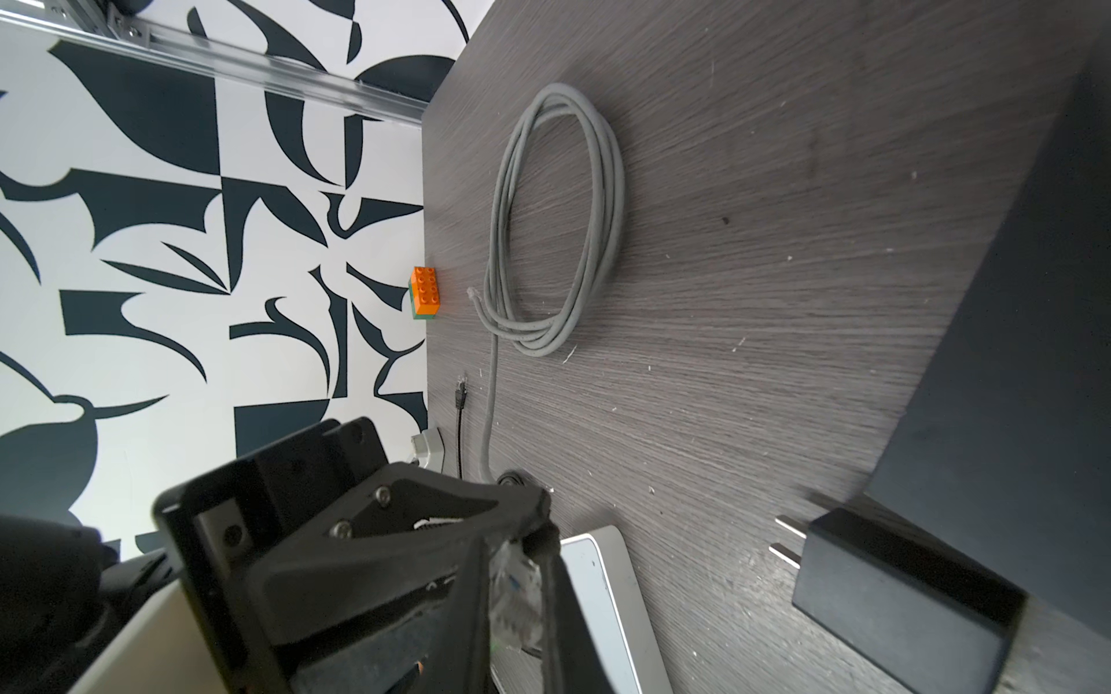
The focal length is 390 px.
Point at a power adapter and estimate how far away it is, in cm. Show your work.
Pixel: (923, 613)
Edge pixels: (862, 655), (912, 541)
Apparent size = sqrt((912 - 862)**2 + (655 - 541)**2) = 124 px
Physical size ~ 4.0 cm
Depth = focal length * physical size / apparent size = 390 * 4.0 / 124 = 12.6 cm
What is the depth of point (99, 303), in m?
0.533
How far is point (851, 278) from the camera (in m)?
0.150
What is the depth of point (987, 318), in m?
0.105
